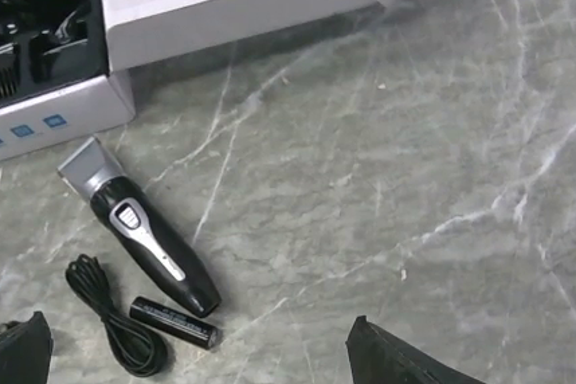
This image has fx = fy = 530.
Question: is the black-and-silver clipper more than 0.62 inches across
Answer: Yes

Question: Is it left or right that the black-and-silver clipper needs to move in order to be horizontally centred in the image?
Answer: Right

